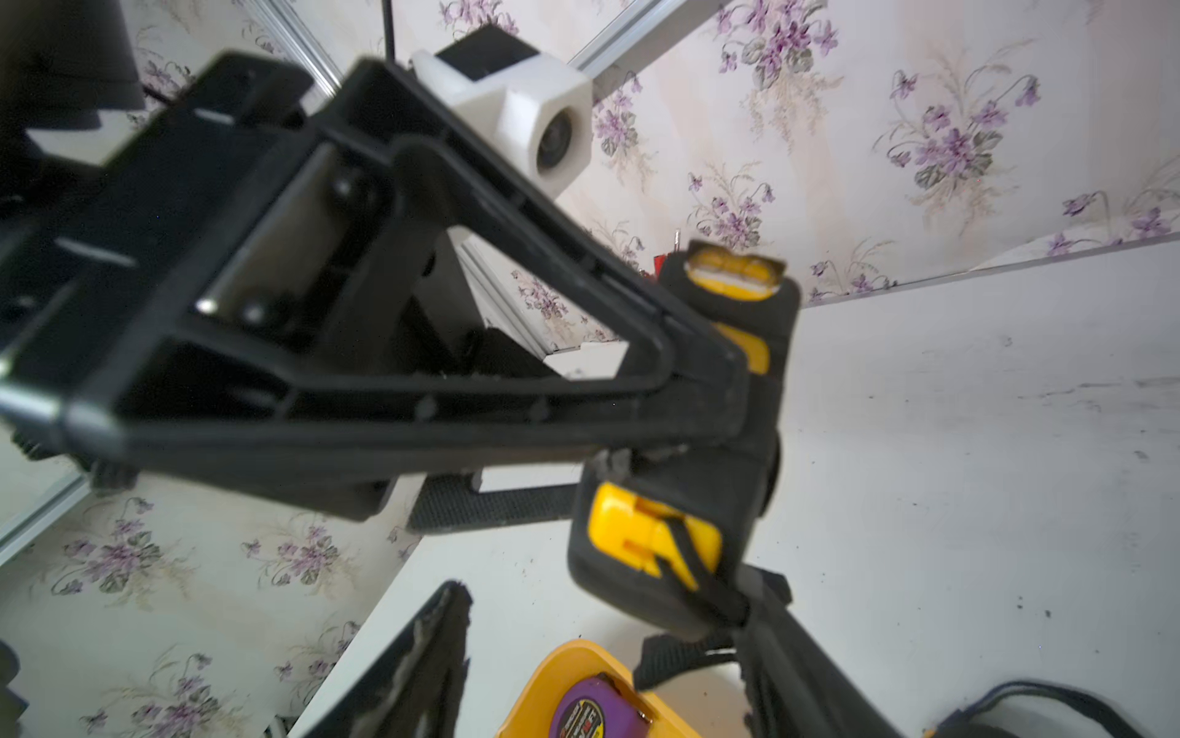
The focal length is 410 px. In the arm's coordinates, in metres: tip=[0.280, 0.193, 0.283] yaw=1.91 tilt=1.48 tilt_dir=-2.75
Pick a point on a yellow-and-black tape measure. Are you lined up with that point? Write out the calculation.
Yellow-and-black tape measure: at (669, 556)
Spot straight below the gripper: (596, 603)
Offset right in the picture ~ 0.027 m
Offset up in the picture ~ -0.011 m (measured in the arm's xy plane; from this camera angle, the point appears above the landing spot)
Picture right, in the arm's axes = (cos(yaw), sin(yaw)) = (cos(1.91), sin(1.91)) = (-0.333, 0.943)
Picture up, in the arm's axes = (-sin(yaw), cos(yaw)) = (-0.943, -0.333)
Move = offset right * picture right + offset up * picture up = 0.027 * (-0.333, 0.943) + (-0.011) * (-0.943, -0.333) = (0.001, 0.029) m
Goal = tip + move = (0.280, 0.193) + (0.001, 0.029) = (0.281, 0.222) m
Length of the move = sqrt(0.001**2 + 0.029**2) = 0.029 m
Lined up (within 0.02 m)? 0.029 >= 0.02, so no
